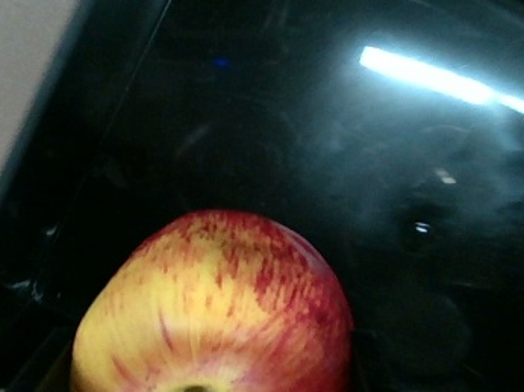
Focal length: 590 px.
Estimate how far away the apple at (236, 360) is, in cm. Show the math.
True size ≈ 6.3 cm
Edges: (73, 360), (350, 360)
Size in the image = 350 − 73 = 277 px
Depth = focal length × true size / size in the image = 590 × 6.3 / 277 = 13.4 cm
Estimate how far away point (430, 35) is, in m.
0.25
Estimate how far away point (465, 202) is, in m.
0.27
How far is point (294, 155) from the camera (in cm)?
26.2
